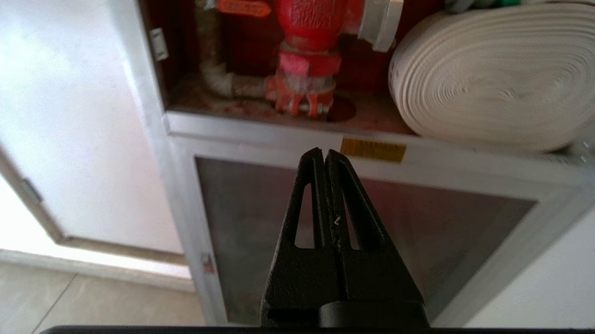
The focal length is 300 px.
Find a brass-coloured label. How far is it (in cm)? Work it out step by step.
Position in the image: (373, 149)
Endpoints: (340, 145), (405, 154)
Span in pixels = sqrt((405 - 340)^2 + (154 - 145)^2) = 66 px
True span: about 9.5 cm
Depth = focal length * true span / span in pixels = 300 * 9.5 / 66 = 43.2 cm
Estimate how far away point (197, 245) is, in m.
0.664
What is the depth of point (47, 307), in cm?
113.4
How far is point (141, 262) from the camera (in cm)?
113.9
